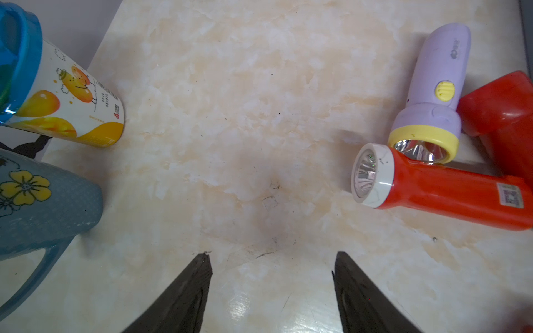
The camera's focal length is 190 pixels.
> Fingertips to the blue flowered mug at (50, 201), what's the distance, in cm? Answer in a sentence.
Distance from the claw tips to the blue flowered mug at (50, 201) is estimated at 18.0 centimeters.
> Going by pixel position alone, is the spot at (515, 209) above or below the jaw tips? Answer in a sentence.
The spot at (515, 209) appears above the jaw tips in the 2D image.
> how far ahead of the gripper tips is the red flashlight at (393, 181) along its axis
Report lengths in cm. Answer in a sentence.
Only counting the approach direction, the red flashlight at (393, 181) is forward of the fingertip plane by 4.5 centimeters.
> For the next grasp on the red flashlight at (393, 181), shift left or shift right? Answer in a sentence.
The red flashlight at (393, 181) is positioned to the gripper's right.
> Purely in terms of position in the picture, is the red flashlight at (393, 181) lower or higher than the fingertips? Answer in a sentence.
In the picture, the red flashlight at (393, 181) appears higher than the fingertips.
